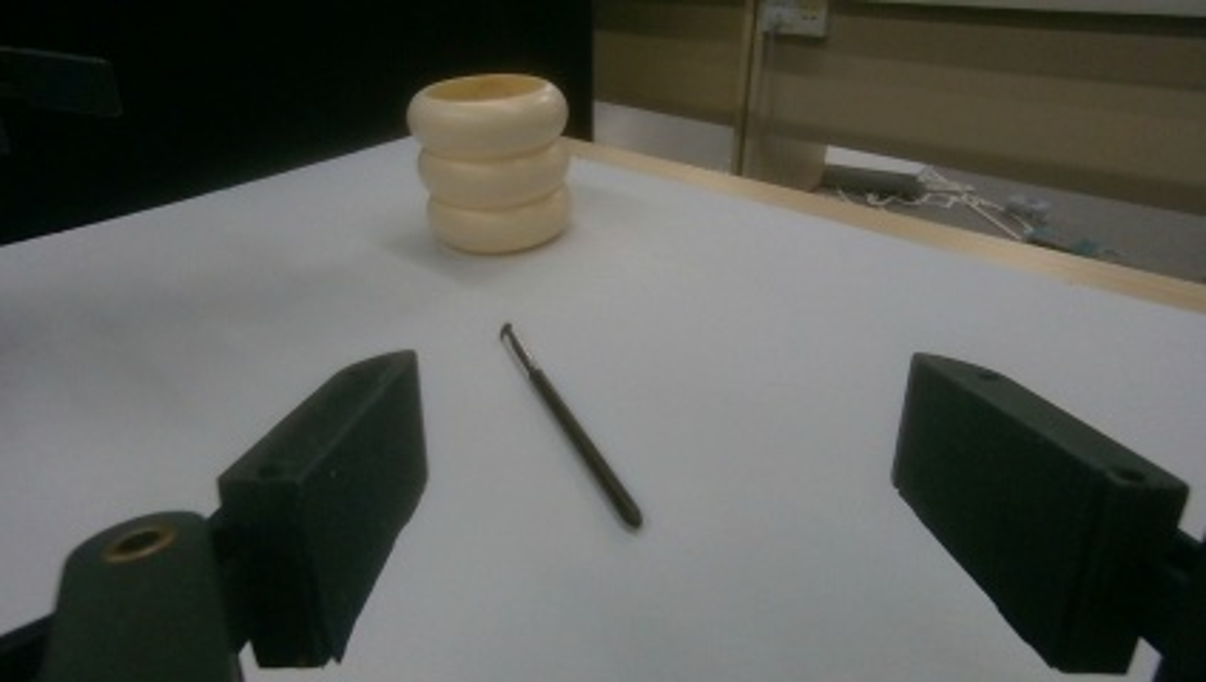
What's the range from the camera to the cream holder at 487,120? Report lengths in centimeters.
36.8
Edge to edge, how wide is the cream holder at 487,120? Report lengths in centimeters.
9.7
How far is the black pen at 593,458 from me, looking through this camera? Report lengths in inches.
9.9
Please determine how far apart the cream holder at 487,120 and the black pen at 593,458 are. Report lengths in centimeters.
22.3
